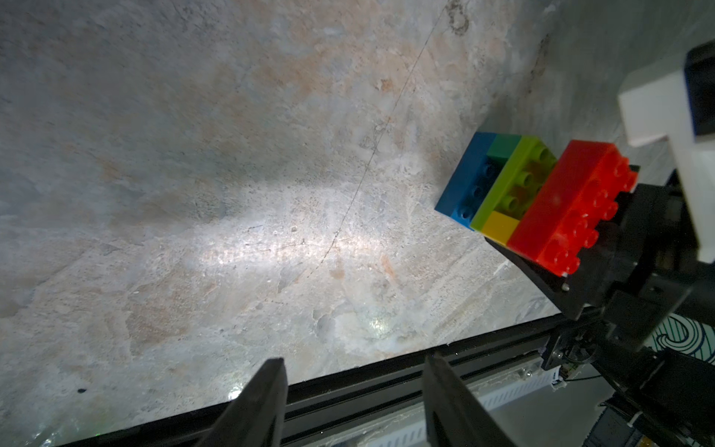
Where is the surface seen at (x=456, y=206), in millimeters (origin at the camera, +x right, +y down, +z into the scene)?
(76, -15, 185)

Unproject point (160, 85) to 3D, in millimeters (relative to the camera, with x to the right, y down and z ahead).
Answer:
(-88, -61, 115)

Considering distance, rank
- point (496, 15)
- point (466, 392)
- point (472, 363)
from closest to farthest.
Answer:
point (466, 392)
point (496, 15)
point (472, 363)

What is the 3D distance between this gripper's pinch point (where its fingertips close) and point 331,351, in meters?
0.12

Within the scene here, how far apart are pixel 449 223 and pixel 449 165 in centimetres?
4.6

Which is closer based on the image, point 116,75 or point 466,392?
point 466,392

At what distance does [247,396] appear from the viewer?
7.3 centimetres

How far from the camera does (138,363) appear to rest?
15.3 cm

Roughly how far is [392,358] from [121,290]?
8.58 inches

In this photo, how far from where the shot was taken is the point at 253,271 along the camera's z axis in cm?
16.1

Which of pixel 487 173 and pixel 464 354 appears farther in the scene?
pixel 464 354

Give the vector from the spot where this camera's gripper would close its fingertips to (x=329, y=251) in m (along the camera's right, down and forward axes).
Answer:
(-0.017, -0.035, 0.082)

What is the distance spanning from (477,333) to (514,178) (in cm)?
19.4

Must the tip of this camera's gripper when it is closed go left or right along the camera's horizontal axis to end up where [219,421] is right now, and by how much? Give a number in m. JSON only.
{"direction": "left", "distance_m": 0.035}

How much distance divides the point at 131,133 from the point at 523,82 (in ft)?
0.83

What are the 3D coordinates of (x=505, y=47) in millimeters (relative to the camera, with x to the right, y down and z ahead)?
(107, -118, 176)

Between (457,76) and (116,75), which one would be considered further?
(457,76)

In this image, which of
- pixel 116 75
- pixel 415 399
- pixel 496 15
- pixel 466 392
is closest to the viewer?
pixel 466 392

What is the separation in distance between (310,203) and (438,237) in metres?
0.12

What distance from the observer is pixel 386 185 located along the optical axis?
0.18 meters

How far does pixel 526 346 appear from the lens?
33.9 cm

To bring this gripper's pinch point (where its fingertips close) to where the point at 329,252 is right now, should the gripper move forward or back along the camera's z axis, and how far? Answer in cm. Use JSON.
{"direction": "forward", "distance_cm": 8.3}

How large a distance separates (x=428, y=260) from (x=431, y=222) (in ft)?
0.11

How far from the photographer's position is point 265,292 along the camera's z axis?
17.0 cm

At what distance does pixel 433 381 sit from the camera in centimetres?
8.3

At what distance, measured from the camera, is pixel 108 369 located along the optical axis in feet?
0.48

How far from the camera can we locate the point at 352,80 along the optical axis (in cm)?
14.6
